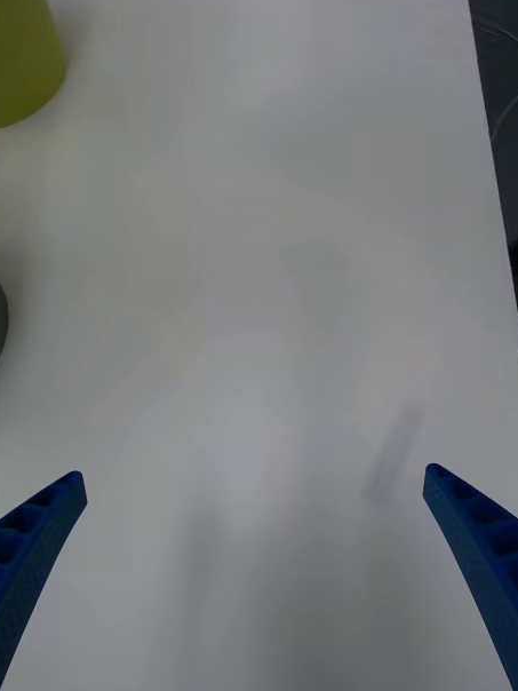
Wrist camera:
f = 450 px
Which is at less depth: the surface at (x=244, y=93) or the surface at (x=101, y=334)?
The surface at (x=101, y=334)
Where along the depth axis is the surface at (x=281, y=141), counting from the camera?
431 millimeters
distance the surface at (x=244, y=93) and the surface at (x=281, y=141)
72 millimeters
At what distance from the camera does the surface at (x=308, y=232) appear?
396 millimeters
i need the depth for the surface at (x=216, y=375)
356 millimeters
Next, the distance between the surface at (x=308, y=232) and the surface at (x=215, y=533).
257 millimeters
